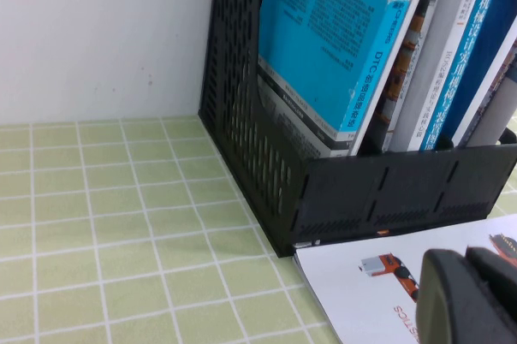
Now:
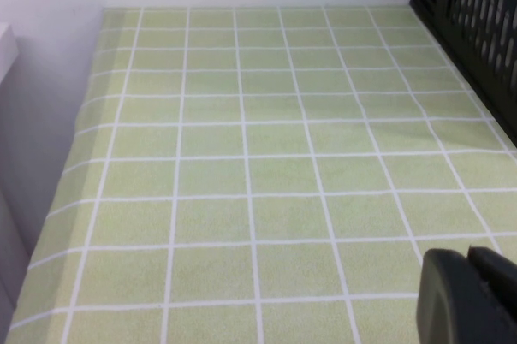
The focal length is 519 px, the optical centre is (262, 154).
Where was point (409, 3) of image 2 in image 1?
[197, 114]
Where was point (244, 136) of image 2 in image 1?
[34, 270]
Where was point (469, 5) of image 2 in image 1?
[237, 127]
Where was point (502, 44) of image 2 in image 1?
[259, 164]
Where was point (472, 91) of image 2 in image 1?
[244, 200]
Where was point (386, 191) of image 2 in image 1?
[165, 310]
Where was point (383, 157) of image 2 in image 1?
[165, 275]
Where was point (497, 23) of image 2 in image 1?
[255, 147]
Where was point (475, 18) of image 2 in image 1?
[241, 139]
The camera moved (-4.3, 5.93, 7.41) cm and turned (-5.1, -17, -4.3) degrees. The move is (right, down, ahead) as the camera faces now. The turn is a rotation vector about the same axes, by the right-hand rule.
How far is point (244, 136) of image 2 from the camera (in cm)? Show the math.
Match in image 1: (34, 270)
Lens distortion: small
Corrected for the turn = (34, 270) rotated by (5.1, 17, 4.3) degrees = (197, 205)
Disparity in y = 205 - 136 = 69 px
Pixels from centre = 205 - 154 = 51 px
Depth = (focal length * move down - pixels from centre * move ahead) / disparity = (519 * 5.93 - 51 * 7.41) / 69 = (3077.67 - 377.91) / 69 = 2699.76 / 69 = 39.1 cm
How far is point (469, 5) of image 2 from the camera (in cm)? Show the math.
Match in image 1: (237, 127)
Lens distortion: small
Corrected for the turn = (237, 127) rotated by (5.1, 17, 4.3) degrees = (398, 83)
Disparity in y = 83 - 5 = 78 px
Pixels from centre = 83 - 154 = -71 px
Depth = (focal length * move down - pixels from centre * move ahead) / disparity = (519 * 5.93 - (-71) * 7.41) / 78 = (3077.67 - (-526.11)) / 78 = 3603.78 / 78 = 46.2 cm
